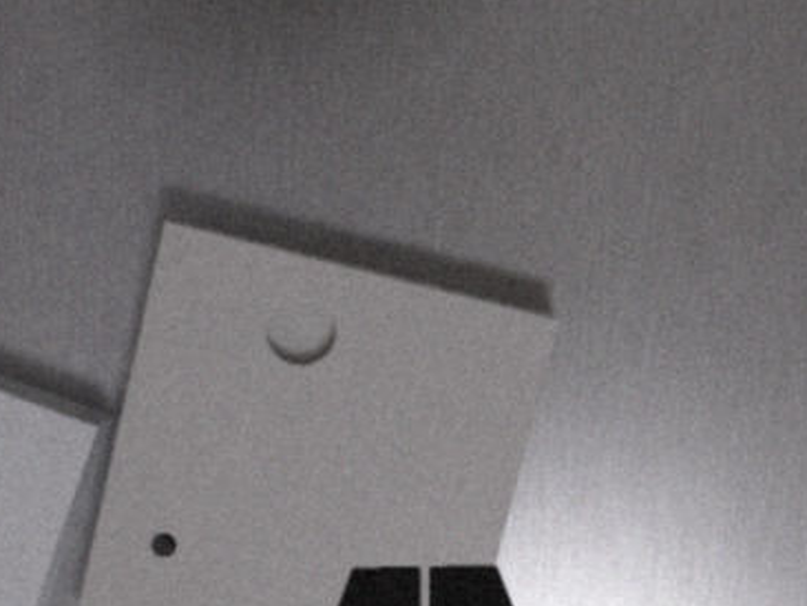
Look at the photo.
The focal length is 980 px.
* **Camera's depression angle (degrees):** 86
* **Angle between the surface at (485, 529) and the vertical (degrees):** 90
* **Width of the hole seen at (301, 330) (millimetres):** 15
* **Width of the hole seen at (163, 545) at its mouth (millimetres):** 6
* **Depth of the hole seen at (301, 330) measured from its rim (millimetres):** 3
